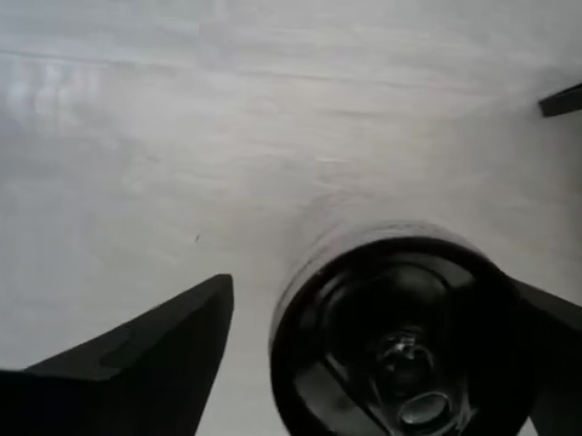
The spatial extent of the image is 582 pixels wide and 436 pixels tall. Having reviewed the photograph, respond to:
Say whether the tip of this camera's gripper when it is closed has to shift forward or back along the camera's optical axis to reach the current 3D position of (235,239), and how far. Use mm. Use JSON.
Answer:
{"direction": "forward", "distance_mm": 122}

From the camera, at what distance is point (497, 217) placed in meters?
0.236

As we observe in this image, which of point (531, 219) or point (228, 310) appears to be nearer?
point (228, 310)

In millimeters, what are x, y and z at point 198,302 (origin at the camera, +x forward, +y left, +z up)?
(87, 20, -18)

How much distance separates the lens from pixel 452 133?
0.750 feet

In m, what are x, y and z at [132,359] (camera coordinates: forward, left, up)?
(0.063, 0.025, -0.022)

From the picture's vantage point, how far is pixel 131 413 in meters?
0.062

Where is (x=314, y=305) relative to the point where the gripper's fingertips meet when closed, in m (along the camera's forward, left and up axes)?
(-0.021, 0.013, 0.001)

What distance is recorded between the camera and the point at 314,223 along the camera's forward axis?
0.759 ft

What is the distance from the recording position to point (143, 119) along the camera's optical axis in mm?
220

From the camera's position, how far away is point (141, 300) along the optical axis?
0.233 m

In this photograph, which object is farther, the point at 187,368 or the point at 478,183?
the point at 478,183

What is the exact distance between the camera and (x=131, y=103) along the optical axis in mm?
219

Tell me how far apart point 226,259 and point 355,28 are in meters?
0.151

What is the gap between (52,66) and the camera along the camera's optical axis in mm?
215

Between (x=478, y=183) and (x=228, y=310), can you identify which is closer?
(x=228, y=310)

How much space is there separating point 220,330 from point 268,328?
0.147 meters

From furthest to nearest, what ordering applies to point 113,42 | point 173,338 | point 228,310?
point 113,42 > point 228,310 > point 173,338

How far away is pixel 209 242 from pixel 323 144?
0.284 ft

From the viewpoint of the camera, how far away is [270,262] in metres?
0.233

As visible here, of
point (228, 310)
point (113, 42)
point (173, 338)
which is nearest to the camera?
point (173, 338)

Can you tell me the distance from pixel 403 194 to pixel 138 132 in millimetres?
154

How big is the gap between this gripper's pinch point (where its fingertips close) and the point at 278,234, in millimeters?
126

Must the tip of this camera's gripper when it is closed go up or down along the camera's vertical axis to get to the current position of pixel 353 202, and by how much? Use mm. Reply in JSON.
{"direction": "up", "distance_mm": 29}

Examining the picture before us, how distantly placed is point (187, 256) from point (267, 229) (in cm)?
4.8

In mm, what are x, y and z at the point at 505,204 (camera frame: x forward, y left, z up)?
(235, -134, 9)

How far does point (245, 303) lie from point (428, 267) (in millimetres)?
167
